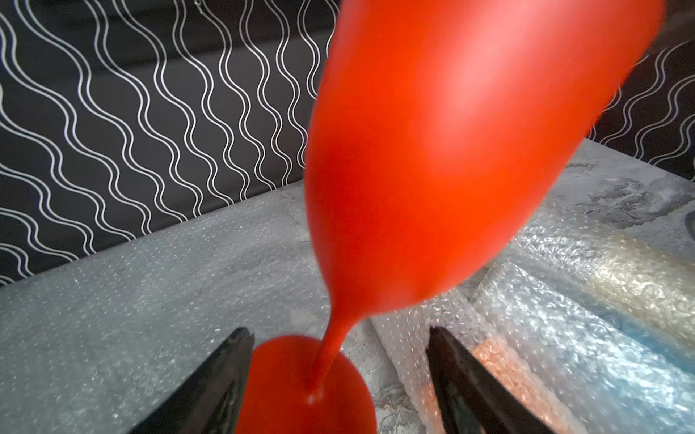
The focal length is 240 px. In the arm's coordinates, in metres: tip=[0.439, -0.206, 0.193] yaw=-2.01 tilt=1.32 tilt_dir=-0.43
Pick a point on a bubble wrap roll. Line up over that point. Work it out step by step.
Bubble wrap roll: pixel (619, 384)
Spot straight below the gripper: (343, 343)
Offset right in the picture ≈ 0.180 m
Offset up in the picture ≈ 0.009 m, after correcting for the viewing angle (in raw pixels, the point is below the landing spot)
Picture right, in the arm's axes = (cos(yaw), sin(yaw)) = (cos(-2.01), sin(-2.01)) = (-0.425, -0.905)
Picture up, in the arm's axes = (-sin(yaw), cos(yaw)) = (0.905, -0.425)
Move = offset right × picture right + offset up × picture up = 0.180 × (-0.425, -0.905) + 0.009 × (0.905, -0.425) = (-0.068, -0.167) m
Target = tip + move = (0.439, -0.206) + (-0.068, -0.167) = (0.371, -0.373) m
Length of the move = √((-0.068)² + (-0.167)²) = 0.180 m
Lined up to begin with (within 0.02 m)? 0.180 ≥ 0.02, so no
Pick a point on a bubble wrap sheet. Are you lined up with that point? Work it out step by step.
Bubble wrap sheet: pixel (580, 255)
Spot straight below the gripper: (343, 343)
Offset right in the picture ≈ 0.220 m
Offset up in the picture ≈ 0.103 m
Picture right, in the arm's axes = (cos(yaw), sin(yaw)) = (cos(-2.01), sin(-2.01)) = (-0.425, -0.905)
Picture up, in the arm's axes = (-sin(yaw), cos(yaw)) = (0.905, -0.425)
Move = offset right × picture right + offset up × picture up = 0.220 × (-0.425, -0.905) + 0.103 × (0.905, -0.425) = (0.000, -0.243) m
Target = tip + move = (0.439, -0.206) + (0.000, -0.243) = (0.439, -0.449) m
Length of the move = √(0.000² + (-0.243)²) = 0.243 m
Lined up (within 0.02 m)? 0.243 ≥ 0.02, so no
